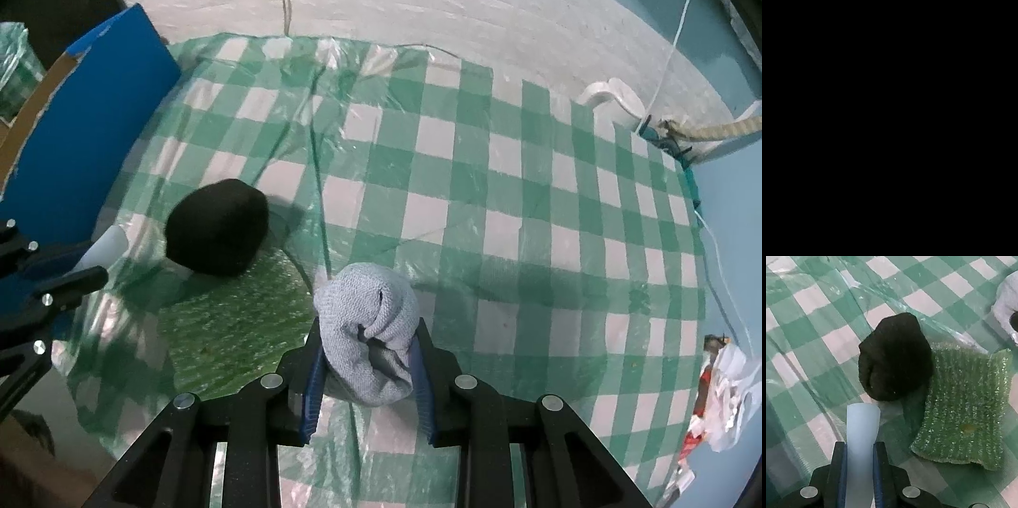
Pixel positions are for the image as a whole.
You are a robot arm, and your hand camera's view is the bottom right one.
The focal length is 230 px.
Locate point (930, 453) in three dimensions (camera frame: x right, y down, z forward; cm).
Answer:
(3.0, 5.3, 16.4)

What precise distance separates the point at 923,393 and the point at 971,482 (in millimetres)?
83

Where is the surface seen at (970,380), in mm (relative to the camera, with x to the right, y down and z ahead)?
(67, -2, 183)

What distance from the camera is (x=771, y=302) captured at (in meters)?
0.211

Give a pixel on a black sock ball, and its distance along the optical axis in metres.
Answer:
(895,359), 0.156 metres

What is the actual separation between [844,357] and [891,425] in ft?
0.239

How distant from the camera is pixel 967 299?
0.237 meters

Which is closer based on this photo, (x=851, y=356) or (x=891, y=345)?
(x=891, y=345)

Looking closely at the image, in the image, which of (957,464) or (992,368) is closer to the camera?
(957,464)

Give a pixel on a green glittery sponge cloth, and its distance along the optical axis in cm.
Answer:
(965,407), 17.4 cm

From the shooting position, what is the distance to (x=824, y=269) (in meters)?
0.230

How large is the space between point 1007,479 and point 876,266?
0.255 m

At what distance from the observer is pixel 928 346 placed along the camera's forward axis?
0.533ft

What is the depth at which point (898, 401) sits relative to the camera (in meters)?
0.183

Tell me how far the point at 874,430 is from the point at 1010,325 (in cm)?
13.1

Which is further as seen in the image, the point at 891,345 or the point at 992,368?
the point at 992,368

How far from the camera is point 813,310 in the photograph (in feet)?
0.702

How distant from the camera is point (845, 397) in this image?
18.0cm

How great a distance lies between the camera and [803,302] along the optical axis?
0.709 feet
